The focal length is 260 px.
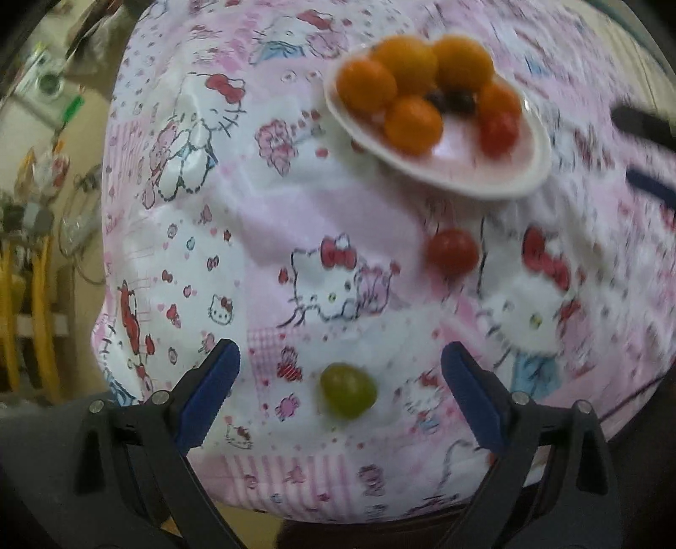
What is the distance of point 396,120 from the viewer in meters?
0.15

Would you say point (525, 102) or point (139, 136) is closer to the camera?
point (525, 102)

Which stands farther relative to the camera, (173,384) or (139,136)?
(139,136)

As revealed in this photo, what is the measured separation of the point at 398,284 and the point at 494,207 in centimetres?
9.5

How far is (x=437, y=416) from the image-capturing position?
5.26 inches

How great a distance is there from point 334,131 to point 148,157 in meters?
0.17

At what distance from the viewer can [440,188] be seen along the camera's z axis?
170 millimetres

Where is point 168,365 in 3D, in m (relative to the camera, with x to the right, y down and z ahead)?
(-0.111, 0.061, 0.134)

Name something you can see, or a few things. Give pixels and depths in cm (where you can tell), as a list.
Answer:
- green grape (347, 389): 12.7 cm
- white plate (519, 178): 14.8 cm
- washing machine (46, 80)

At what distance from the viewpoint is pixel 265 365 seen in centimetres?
14.2

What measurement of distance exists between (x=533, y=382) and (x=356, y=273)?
145 mm

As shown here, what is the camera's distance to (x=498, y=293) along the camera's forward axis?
0.510ft

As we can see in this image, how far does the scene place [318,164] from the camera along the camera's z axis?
0.16m

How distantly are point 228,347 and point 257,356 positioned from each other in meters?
0.04

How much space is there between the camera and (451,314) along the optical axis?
15.5 cm

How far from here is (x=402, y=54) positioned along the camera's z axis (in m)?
0.14

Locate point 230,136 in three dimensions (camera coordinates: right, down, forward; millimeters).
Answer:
(-81, -100, 162)

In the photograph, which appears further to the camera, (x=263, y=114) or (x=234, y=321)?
(x=263, y=114)
